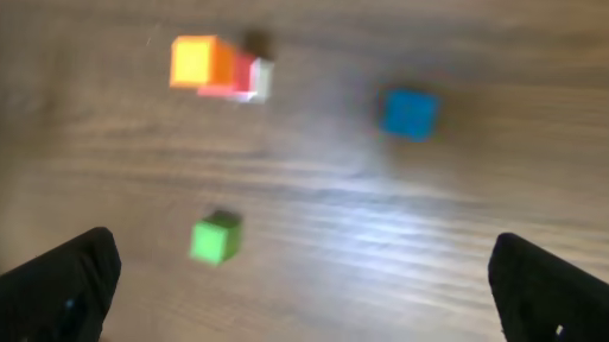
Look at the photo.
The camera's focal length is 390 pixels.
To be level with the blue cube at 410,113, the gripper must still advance 6 in.
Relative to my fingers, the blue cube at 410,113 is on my right.
